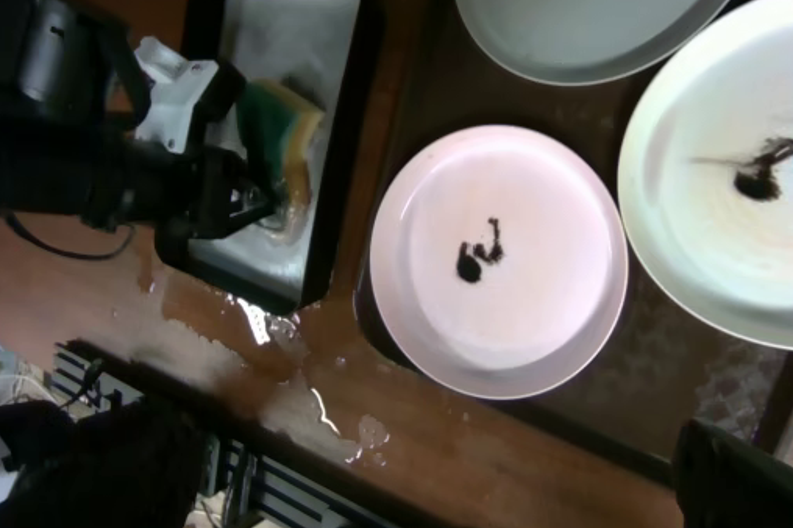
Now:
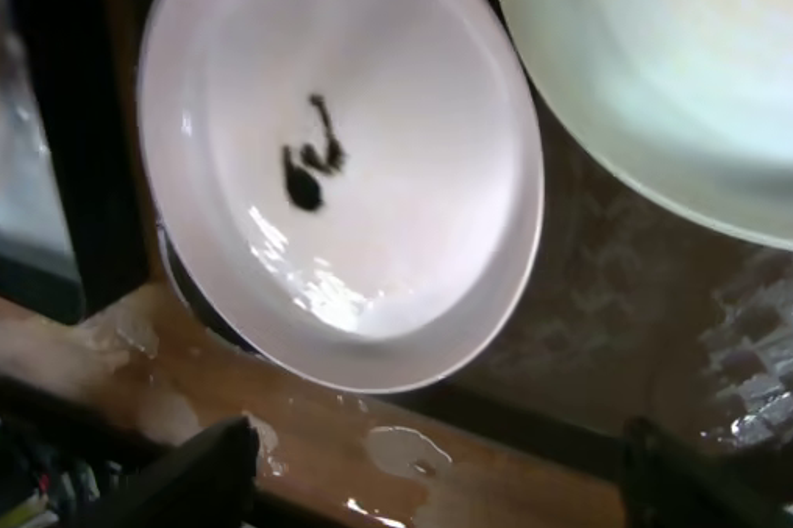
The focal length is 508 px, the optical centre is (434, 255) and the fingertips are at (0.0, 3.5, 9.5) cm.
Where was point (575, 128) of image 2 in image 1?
[646, 265]
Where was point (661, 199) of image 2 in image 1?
[686, 308]
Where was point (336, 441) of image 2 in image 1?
[437, 440]
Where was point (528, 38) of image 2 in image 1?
[630, 217]
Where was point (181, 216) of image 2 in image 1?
[382, 268]
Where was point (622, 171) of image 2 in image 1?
[667, 291]
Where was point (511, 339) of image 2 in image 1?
[583, 379]
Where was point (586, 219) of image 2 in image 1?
[640, 316]
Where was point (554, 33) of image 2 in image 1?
[642, 217]
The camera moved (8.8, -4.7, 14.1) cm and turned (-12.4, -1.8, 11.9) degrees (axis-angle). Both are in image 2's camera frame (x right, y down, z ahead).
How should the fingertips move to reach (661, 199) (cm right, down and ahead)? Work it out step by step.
Match in image 1: (686, 308)
Lens distortion: small
Corrected for the turn = (686, 308) rotated by (12.4, 1.8, -11.9) degrees = (704, 142)
Parallax in y = 142 - 199 = -57 px
Pixels from centre = 142 - 255 = -113 px
Depth = (focal length · move down - pixels from centre · move ahead) / parallax = (508 · (-4.7) - (-113) · 14.1) / (-57) = (-2387.6 - (-1593.3)) / (-57) = -794.3 / (-57) = 13.9 cm
Right of the camera = (x - centre x) · depth / focal length = (661 - 434) · 13.9 / 508 = 6.2 cm
Down from the camera = (y - centre y) · depth / focal length = (199 - 255) · 13.9 / 508 = -1.5 cm
Offset = (right, down, depth) - fingertips = (6.2, -1.5, 13.9) - (0.0, 3.5, 9.5) = (6.2, -5.0, 4.4) cm
If I closed now, would that point be between the fingertips? no
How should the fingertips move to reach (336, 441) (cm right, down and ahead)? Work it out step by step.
Match in image 1: (437, 440)
Lens distortion: small
Corrected for the turn = (437, 440) rotated by (12.4, 1.8, -11.9) degrees = (478, 318)
Parallax in x = 478 - 336 = 142 px
Pixels from centre = 478 - 434 = 44 px
Depth = (focal length · move right - pixels from centre · move ahead) / parallax = (508 · 8.8 - 44 · 14.1) / 142 = (4470.4 - 620.4) / 142 = 3850 / 142 = 27.1 cm
Right of the camera = (x - centre x) · depth / focal length = (336 - 434) · 27.1 / 508 = -5.2 cm
Down from the camera = (y - centre y) · depth / focal length = (441 - 255) · 27.1 / 508 = 9.9 cm
Offset = (right, down, depth) - fingertips = (-5.2, 9.9, 27.1) - (0.0, 3.5, 9.5) = (-5.2, 6.4, 17.6) cm
If I closed now, would that point be between the fingertips? no
